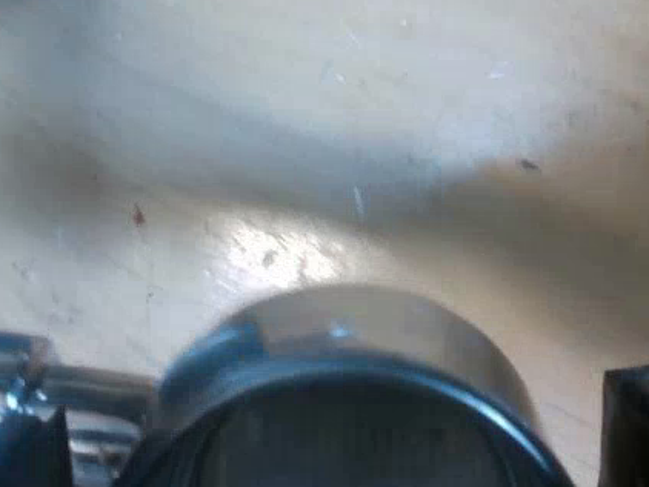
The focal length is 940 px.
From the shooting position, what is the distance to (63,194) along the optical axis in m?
0.258

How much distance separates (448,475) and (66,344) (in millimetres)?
166

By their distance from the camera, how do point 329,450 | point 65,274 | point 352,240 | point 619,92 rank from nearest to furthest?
point 329,450 < point 619,92 < point 352,240 < point 65,274

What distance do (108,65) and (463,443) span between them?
0.161 meters

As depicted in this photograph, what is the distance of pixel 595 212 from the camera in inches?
8.67

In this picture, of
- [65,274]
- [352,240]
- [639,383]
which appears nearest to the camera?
[639,383]

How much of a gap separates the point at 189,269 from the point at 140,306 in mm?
19

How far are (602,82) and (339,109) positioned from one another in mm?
62

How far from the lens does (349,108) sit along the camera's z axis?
232 mm

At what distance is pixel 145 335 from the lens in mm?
259

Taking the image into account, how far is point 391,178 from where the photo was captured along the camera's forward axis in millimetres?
232

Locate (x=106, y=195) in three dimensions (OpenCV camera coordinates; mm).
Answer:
(-59, -13, 255)

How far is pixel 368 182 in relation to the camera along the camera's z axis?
23.4cm

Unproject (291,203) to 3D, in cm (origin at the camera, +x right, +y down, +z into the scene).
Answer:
(-0.8, -1.0, 24.0)

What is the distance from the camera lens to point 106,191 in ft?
0.834

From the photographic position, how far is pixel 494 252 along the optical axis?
228mm

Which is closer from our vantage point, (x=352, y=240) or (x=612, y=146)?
(x=612, y=146)

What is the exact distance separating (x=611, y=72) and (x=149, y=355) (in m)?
0.140

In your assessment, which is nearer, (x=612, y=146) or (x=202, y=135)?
(x=612, y=146)

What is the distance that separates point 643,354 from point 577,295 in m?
0.020

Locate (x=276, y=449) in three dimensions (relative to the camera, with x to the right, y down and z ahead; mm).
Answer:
(-7, 28, 127)

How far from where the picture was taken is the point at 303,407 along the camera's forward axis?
127mm

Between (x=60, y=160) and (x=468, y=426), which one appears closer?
(x=468, y=426)
